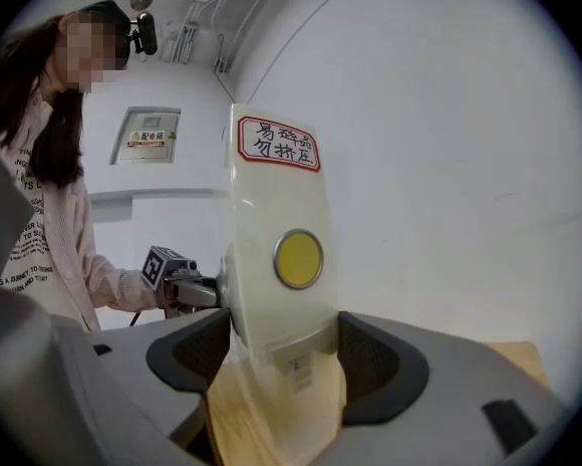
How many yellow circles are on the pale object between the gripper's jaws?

There is one yellow circle.

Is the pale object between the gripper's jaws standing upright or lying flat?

Standing upright

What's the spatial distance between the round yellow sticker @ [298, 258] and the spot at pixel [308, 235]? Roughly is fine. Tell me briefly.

~16 mm

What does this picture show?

A gripper holds a pale object with a red-bordered label and a yellow circle, while a person with long dark hair stands at the left holding another device in a white-walled room.

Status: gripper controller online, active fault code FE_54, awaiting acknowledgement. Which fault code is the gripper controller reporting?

FE_54

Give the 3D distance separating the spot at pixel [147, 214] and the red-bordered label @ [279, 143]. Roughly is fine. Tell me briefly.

I'd say 1037 mm.

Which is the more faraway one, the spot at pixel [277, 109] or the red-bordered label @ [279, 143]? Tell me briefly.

Farther: the spot at pixel [277, 109]

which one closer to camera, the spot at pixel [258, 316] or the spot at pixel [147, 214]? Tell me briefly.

the spot at pixel [258, 316]

